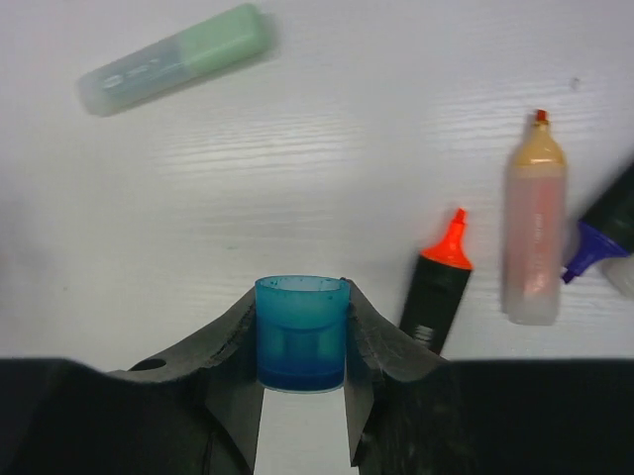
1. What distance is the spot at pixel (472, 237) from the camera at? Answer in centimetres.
The camera sees the spot at pixel (472, 237) at a depth of 20.2cm.
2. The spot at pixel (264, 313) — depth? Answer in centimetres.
Along the camera's viewing axis, the spot at pixel (264, 313) is 10.9cm out.
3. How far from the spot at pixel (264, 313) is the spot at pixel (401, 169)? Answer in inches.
A string stretched from the spot at pixel (401, 169) to the spot at pixel (264, 313) would measure 4.9in.
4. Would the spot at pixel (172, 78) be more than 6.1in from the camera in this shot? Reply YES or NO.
YES
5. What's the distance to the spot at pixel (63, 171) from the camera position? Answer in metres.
The camera is separated from the spot at pixel (63, 171) by 0.251m.
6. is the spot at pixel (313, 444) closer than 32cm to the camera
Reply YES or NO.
YES
